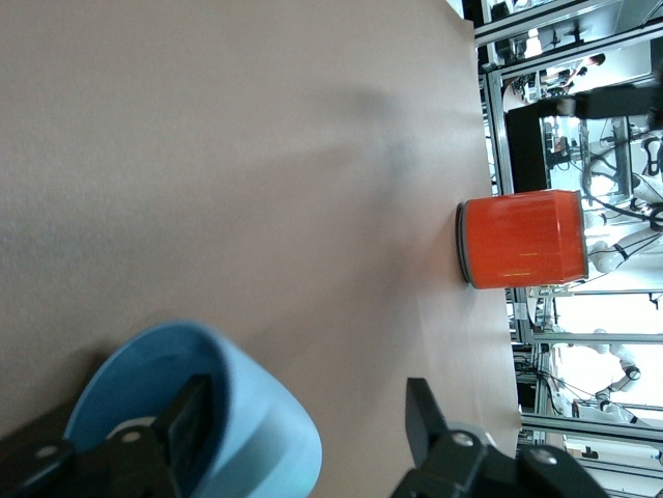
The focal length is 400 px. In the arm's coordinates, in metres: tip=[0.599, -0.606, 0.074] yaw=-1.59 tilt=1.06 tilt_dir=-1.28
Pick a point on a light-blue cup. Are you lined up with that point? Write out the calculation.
Light-blue cup: pixel (261, 451)
Where the gripper would land, going straight down: (297, 404)
Offset right in the image ≈ -0.032 m
Offset up in the image ≈ -0.010 m
Image right, in the arm's axes = (cos(yaw), sin(yaw)) = (cos(-1.59), sin(-1.59)) = (-0.019, -1.000)
Image up, in the arm's axes = (-sin(yaw), cos(yaw)) = (1.000, -0.019)
Move = offset right * image right + offset up * image up = -0.032 * (-0.019, -1.000) + (-0.010) * (1.000, -0.019) = (-0.009, 0.032) m
Goal = tip + move = (0.599, -0.606) + (-0.009, 0.032) = (0.590, -0.574) m
Distance to move = sqrt((-0.009)^2 + 0.032^2) = 0.033 m
Lined up (within 0.02 m)? 0.033 >= 0.02, so no
